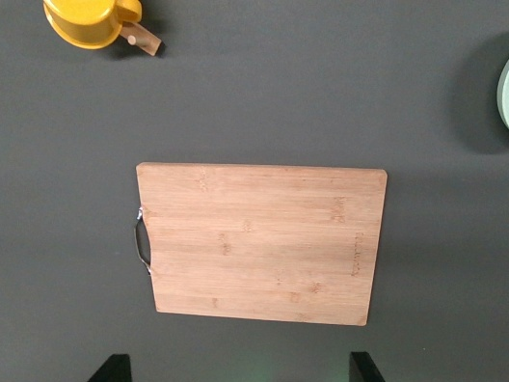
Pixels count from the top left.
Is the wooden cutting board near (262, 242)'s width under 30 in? Yep
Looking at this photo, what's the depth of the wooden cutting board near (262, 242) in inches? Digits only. 20.8
